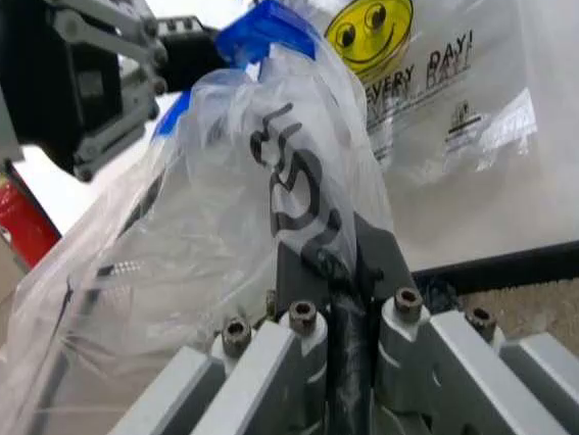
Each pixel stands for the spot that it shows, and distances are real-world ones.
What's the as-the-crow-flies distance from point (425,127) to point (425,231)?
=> 16.2 centimeters
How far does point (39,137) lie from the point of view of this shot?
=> 15.9 centimeters
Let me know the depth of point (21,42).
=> 14.1 centimeters
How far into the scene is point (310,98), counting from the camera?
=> 14.0 centimeters
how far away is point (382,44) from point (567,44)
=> 20.9 centimeters
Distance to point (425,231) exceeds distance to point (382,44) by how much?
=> 15.2 centimeters
